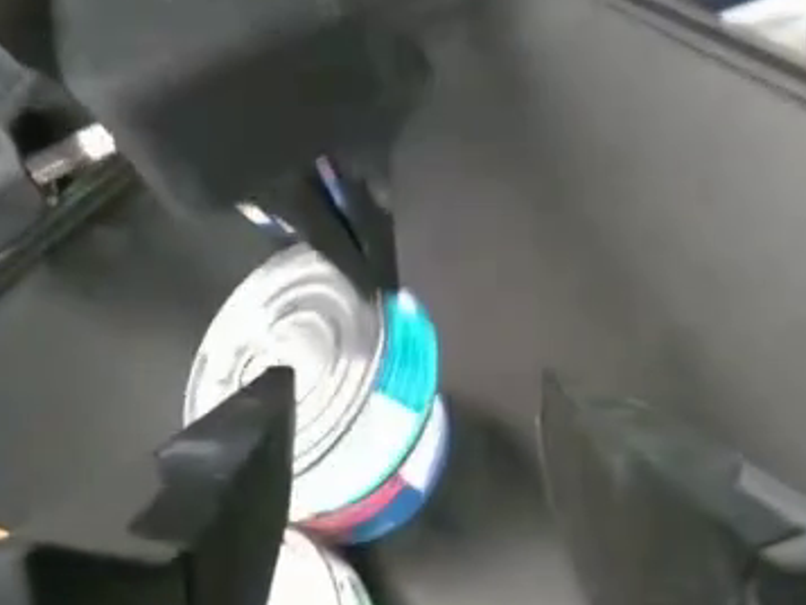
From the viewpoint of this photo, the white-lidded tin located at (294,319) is 24.4 cm away.
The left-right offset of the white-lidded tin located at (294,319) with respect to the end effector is 3.2 cm to the left.
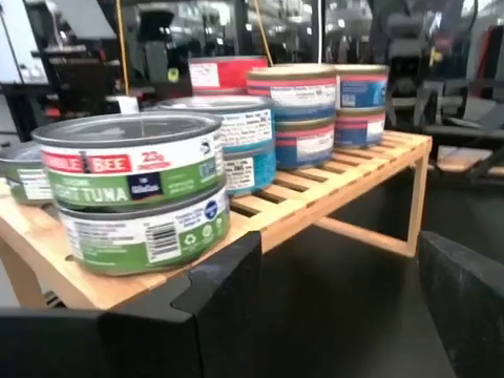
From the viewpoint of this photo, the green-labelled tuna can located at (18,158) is 22.2 cm away.
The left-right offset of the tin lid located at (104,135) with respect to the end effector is 9.6 cm to the left.
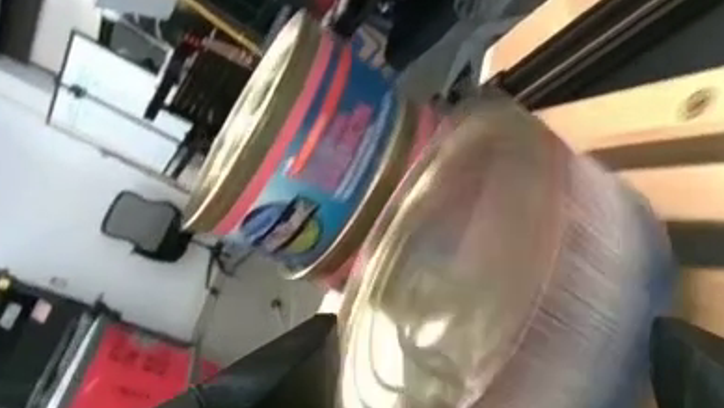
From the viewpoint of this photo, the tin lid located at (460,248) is 13.4 cm away.
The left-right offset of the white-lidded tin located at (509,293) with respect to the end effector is 0.2 cm to the right.
